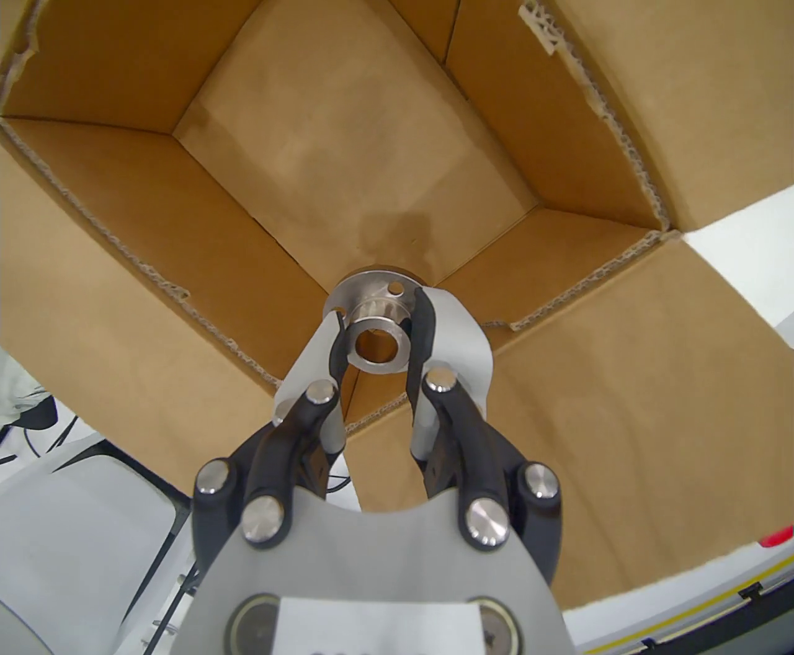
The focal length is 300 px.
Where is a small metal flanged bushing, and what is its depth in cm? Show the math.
Position in the image: (373, 301)
Edge pixels: (360, 369), (377, 269)
Size in pixels = sqrt((377 - 360)**2 + (369 - 269)**2) = 101 px
Real size ~ 4.3 cm
Distance = focal length * real size / size in pixels = 300 * 4.3 / 101 = 12.8 cm
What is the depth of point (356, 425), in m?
0.206
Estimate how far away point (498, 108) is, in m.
0.201
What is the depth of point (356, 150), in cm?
26.6
